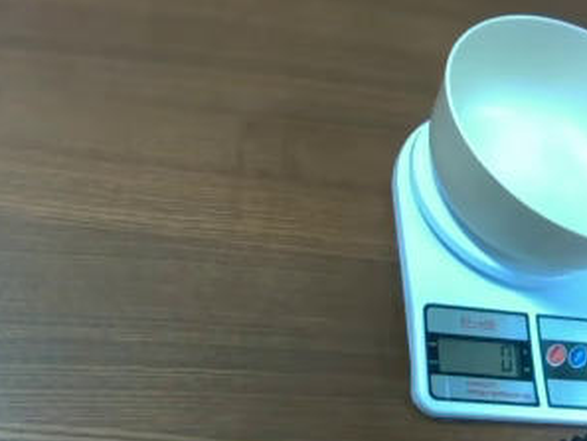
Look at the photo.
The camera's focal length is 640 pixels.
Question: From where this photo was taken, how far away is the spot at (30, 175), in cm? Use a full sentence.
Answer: Along the camera's viewing axis, the spot at (30, 175) is 38.5 centimeters out.

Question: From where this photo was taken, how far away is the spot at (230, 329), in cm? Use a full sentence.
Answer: Along the camera's viewing axis, the spot at (230, 329) is 36.0 centimeters out.

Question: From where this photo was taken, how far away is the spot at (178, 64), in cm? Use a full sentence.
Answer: Along the camera's viewing axis, the spot at (178, 64) is 46.2 centimeters out.

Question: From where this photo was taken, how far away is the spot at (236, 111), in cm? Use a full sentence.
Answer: Along the camera's viewing axis, the spot at (236, 111) is 45.0 centimeters out.

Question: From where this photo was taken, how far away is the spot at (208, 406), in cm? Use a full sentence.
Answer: Along the camera's viewing axis, the spot at (208, 406) is 33.4 centimeters out.

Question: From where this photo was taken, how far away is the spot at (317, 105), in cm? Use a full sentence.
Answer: Along the camera's viewing axis, the spot at (317, 105) is 47.0 centimeters out.

